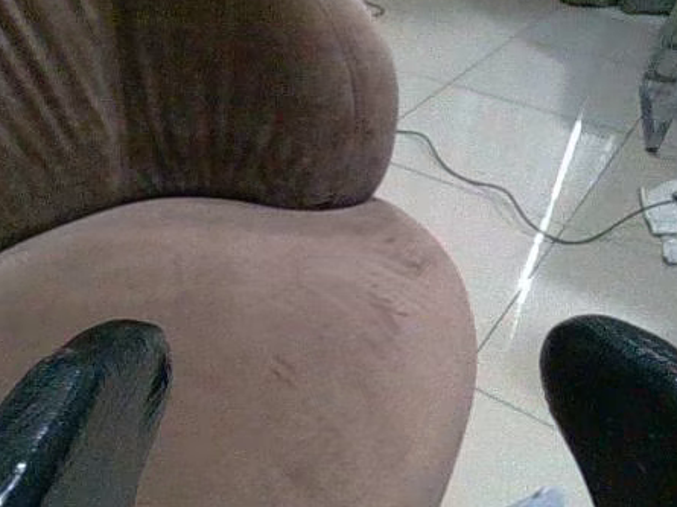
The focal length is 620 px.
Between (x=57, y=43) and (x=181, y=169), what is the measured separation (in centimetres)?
18.7

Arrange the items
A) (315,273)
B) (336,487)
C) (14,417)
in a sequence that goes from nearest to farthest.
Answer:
1. (14,417)
2. (336,487)
3. (315,273)

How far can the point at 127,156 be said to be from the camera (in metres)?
0.727

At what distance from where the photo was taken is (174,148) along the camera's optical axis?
733 mm

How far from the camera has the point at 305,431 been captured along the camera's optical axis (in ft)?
1.584

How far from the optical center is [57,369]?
7.3cm

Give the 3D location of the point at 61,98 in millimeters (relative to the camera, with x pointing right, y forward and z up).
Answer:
(-298, 664, 166)

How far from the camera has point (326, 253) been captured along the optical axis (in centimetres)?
66.3

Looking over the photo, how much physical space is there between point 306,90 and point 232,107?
0.088 m

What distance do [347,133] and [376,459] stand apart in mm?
372

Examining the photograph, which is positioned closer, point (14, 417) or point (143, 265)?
point (14, 417)

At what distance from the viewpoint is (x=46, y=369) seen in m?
0.074

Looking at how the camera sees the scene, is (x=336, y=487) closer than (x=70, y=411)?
No

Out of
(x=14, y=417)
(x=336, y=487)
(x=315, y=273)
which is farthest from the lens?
(x=315, y=273)

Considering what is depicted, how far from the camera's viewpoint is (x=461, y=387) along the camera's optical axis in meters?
0.591

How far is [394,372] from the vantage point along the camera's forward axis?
54.9cm

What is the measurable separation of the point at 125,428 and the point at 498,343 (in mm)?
1083

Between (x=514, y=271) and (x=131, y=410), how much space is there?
1.238 metres

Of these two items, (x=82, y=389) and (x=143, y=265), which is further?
(x=143, y=265)

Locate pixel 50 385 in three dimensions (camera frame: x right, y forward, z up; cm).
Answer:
(-3.4, 7.0, -1.5)

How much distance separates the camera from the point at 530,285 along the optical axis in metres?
1.233

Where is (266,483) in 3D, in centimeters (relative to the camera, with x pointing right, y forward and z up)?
(-5.3, 44.6, -16.9)

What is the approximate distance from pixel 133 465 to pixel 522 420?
3.210ft
